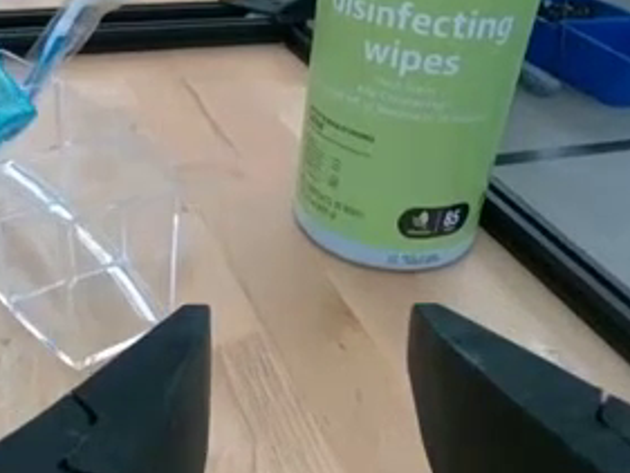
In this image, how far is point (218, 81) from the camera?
0.590 m

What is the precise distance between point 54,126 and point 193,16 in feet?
0.756

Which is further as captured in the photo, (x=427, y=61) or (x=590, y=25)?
(x=590, y=25)

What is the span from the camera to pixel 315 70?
1.217 ft

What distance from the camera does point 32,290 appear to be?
0.347 metres

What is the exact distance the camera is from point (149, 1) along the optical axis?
70.1 centimetres

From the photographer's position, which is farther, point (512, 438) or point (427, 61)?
point (427, 61)

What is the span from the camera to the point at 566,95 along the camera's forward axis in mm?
2965

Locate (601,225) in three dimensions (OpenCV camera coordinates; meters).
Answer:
(0.810, -0.035, 2.156)

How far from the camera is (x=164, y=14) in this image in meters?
0.663

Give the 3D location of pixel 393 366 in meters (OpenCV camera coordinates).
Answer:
(0.035, 0.059, 0.338)

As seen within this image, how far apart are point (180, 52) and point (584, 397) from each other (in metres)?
0.604

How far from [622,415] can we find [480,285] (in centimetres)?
33.0

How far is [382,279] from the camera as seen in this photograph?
39.1 centimetres

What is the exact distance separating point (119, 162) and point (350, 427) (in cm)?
24.7

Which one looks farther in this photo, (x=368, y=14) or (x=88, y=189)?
(x=88, y=189)

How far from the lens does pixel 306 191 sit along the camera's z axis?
0.403 metres

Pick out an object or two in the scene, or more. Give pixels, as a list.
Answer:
- clear cup (63,249)
